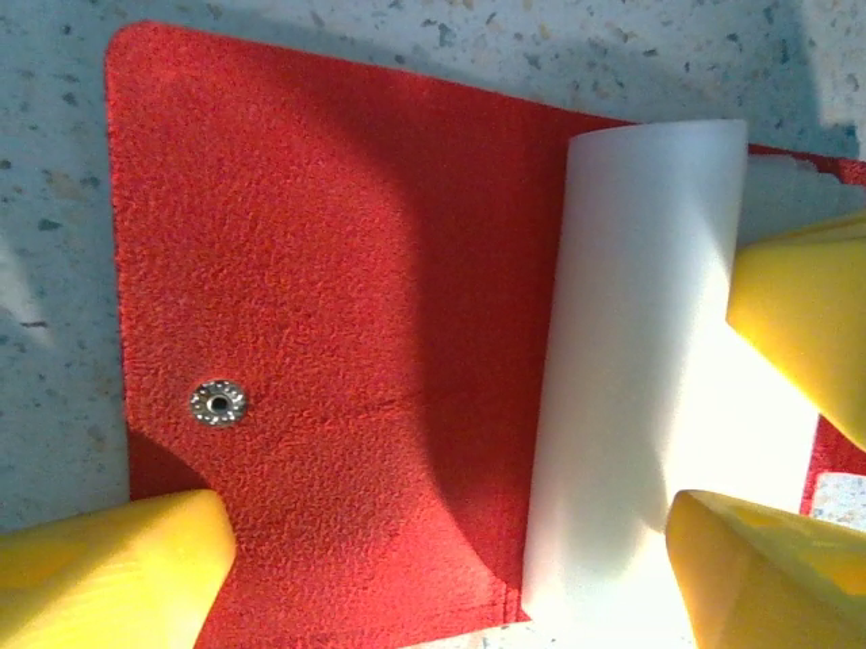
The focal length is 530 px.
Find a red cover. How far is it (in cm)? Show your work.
Position in the image: (338, 298)
Endpoints: (121, 324), (538, 407)
Size in the image = √((538 - 121)² + (407 - 324)²) = 425 px
Real size ≈ 7.6 cm
Distance = focal length · real size / size in the image = 530 · 7.6 / 425 = 9.5 cm
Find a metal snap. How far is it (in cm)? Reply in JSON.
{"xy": [217, 402], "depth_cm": 8.8}
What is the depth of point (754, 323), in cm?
9.6
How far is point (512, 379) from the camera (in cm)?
10.5
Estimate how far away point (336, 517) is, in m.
0.10
